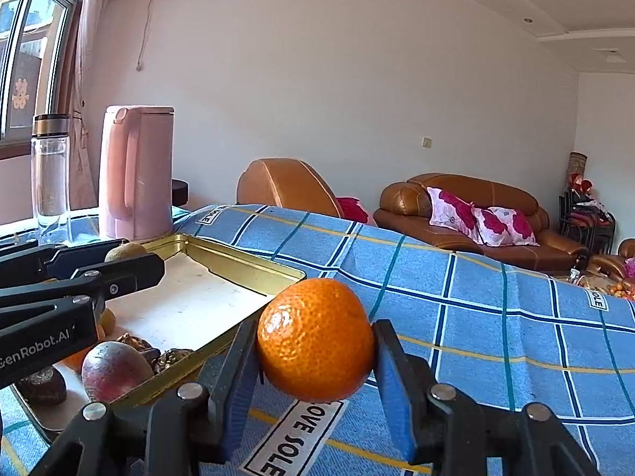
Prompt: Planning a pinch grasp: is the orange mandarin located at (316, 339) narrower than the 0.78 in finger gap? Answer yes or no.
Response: no

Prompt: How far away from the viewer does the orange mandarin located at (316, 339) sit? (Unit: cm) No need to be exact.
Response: about 10 cm

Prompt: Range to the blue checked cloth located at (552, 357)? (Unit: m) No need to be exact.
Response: about 0.28 m

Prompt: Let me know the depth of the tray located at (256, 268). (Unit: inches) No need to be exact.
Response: about 15 in

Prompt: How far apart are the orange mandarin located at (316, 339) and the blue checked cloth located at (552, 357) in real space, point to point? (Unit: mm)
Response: about 330 mm

